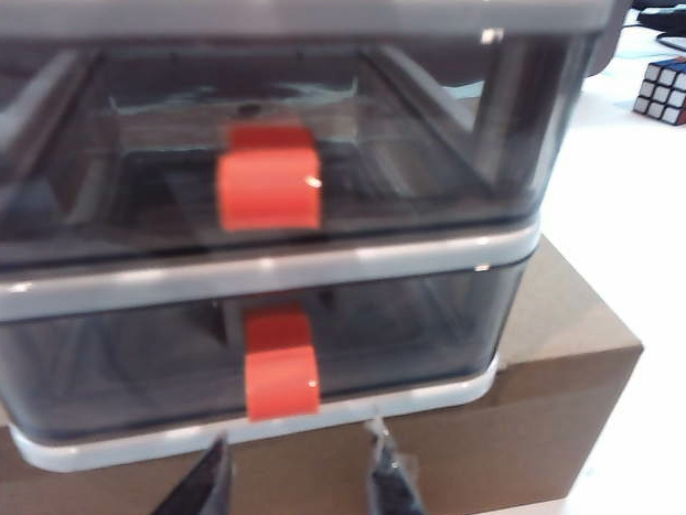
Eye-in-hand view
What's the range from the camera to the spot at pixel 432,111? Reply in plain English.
The range from the camera to the spot at pixel 432,111 is 0.106 m.
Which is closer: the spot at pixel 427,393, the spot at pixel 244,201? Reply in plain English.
Measured from the camera, the closer of the spot at pixel 427,393 and the spot at pixel 244,201 is the spot at pixel 244,201.
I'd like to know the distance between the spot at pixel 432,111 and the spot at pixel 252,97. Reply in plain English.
The distance of the spot at pixel 432,111 from the spot at pixel 252,97 is about 0.038 m.
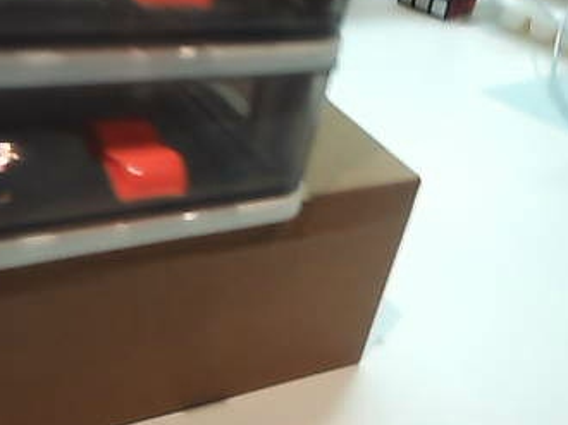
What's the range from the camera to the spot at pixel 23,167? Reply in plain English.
The range from the camera to the spot at pixel 23,167 is 0.197 m.
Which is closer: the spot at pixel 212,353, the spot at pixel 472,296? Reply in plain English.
Measured from the camera, the closer of the spot at pixel 212,353 and the spot at pixel 472,296 is the spot at pixel 212,353.
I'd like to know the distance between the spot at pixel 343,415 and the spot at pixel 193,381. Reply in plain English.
The distance of the spot at pixel 343,415 from the spot at pixel 193,381 is about 0.061 m.
